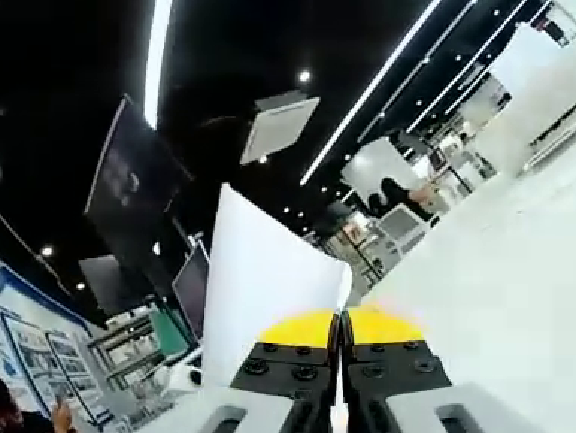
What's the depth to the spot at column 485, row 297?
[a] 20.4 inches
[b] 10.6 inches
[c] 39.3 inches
b
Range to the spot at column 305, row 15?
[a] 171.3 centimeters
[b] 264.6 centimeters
b
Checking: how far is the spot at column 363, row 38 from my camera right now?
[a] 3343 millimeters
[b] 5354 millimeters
a
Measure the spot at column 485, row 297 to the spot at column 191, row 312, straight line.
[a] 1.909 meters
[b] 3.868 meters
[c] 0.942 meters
c
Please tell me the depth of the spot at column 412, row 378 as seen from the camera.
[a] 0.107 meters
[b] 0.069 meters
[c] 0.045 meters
b
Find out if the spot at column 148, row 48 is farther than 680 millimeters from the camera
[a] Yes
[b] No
a
